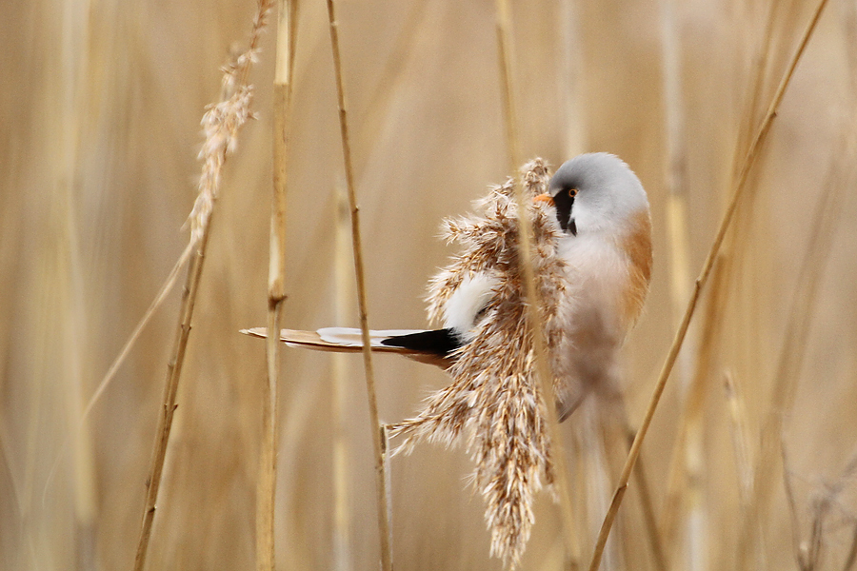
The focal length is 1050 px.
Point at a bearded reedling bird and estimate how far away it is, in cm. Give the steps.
Location: (591, 281)
Edge pixels: (249, 332), (648, 235)
Apparent span = sqrt((648 - 249)^2 + (332 - 235)^2) = 411 px
Real span ≈ 13.5 cm
Depth = focal length * real span / apparent span = 1050 * 13.5 / 411 = 34.5 cm
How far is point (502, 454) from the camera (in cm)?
30.0
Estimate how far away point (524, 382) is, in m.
0.307
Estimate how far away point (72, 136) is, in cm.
40.7
